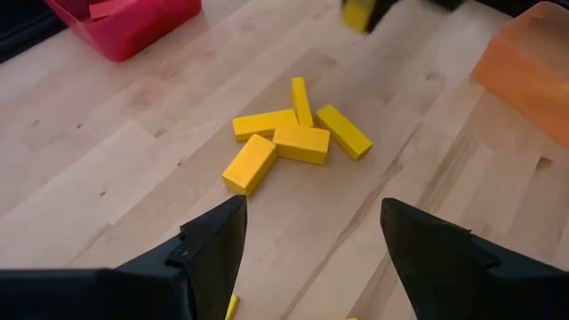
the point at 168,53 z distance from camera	40.9 centimeters
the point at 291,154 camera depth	32.4 centimeters
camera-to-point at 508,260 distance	6.1 centimeters
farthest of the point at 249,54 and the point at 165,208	the point at 249,54
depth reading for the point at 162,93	37.4 centimeters
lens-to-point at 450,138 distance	36.0 centimeters
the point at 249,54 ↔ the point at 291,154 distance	18.2 centimeters
